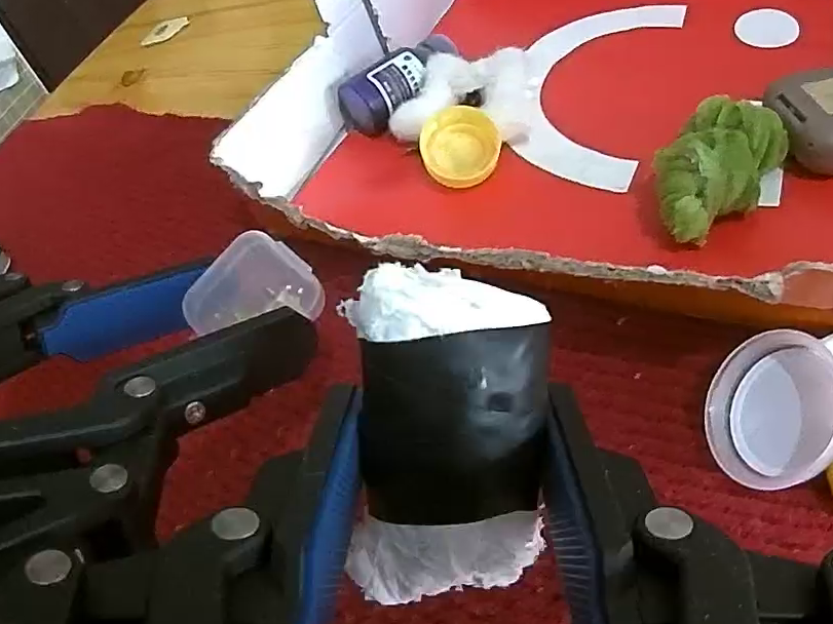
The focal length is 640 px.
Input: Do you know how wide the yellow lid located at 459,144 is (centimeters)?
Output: 3.0
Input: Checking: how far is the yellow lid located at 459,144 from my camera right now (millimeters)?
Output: 239
